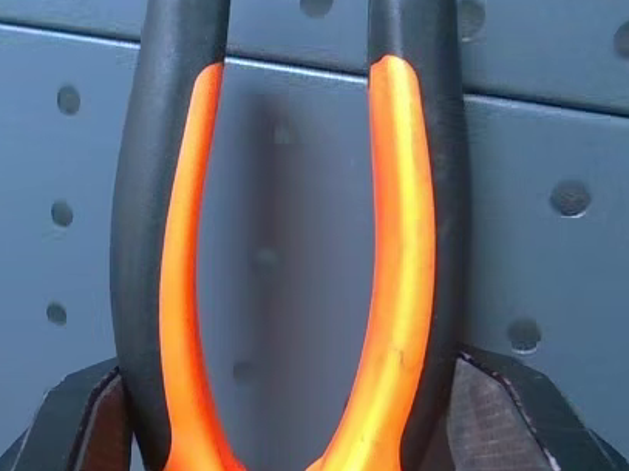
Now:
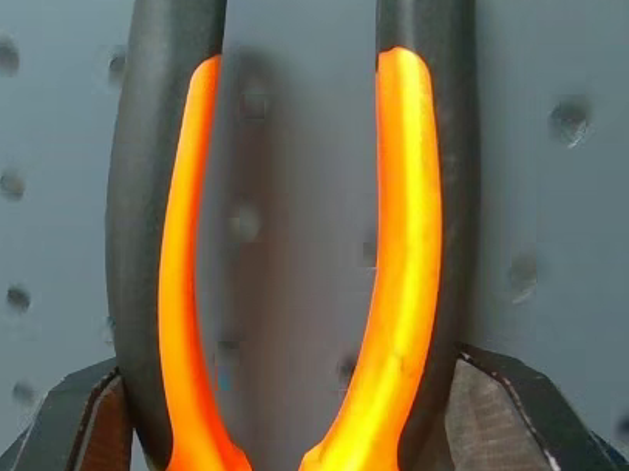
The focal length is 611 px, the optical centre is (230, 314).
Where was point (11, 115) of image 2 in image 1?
hidden
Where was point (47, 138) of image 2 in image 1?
hidden
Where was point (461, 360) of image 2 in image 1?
on the gripper
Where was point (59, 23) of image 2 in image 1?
hidden
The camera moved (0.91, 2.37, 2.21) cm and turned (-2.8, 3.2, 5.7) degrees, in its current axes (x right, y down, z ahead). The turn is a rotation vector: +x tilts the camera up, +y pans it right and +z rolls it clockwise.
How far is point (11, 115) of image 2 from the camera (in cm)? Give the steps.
Same point in image 1: hidden, so can't triangulate
Depth by eye ≈ 11.4 cm
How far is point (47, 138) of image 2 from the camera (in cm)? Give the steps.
Same point in image 1: hidden, so can't triangulate
Depth by eye ≈ 11.3 cm
